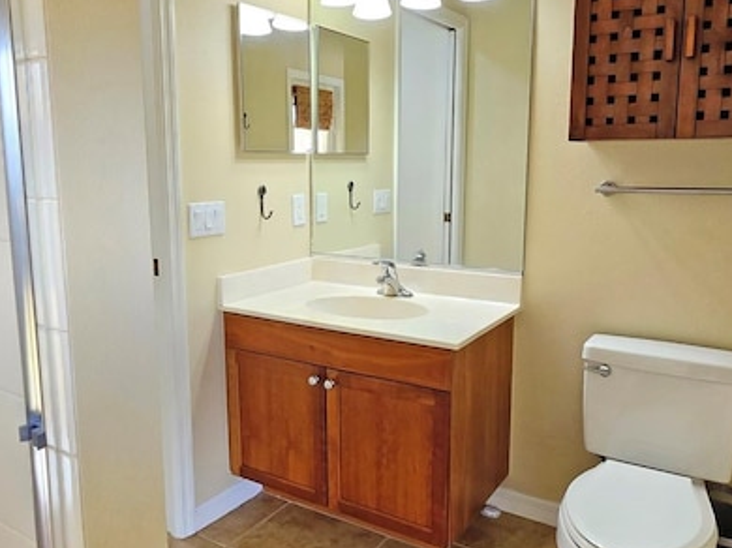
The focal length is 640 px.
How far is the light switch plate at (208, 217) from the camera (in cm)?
215.2
